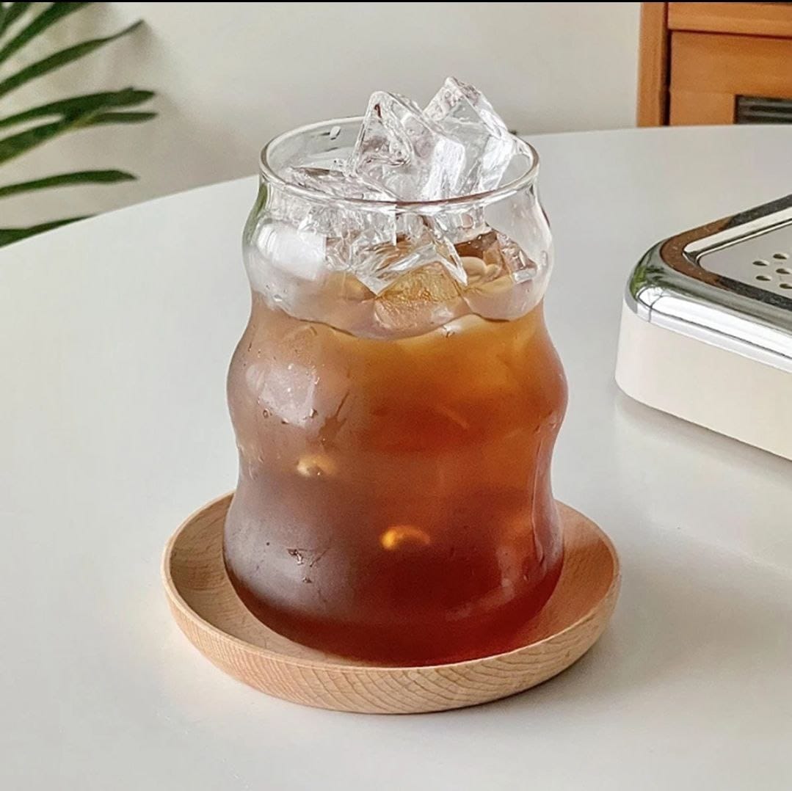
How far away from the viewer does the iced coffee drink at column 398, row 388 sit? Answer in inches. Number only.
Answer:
19.0
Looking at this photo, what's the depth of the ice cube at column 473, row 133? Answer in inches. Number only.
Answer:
20.1
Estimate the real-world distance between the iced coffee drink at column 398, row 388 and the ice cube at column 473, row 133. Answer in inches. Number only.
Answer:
2.7
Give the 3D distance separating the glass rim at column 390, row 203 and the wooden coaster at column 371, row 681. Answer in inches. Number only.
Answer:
4.2
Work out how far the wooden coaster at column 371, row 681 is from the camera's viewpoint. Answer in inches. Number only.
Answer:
18.9
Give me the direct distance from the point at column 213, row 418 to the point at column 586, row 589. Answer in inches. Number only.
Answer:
6.2
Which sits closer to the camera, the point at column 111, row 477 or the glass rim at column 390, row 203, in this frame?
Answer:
glass rim at column 390, row 203
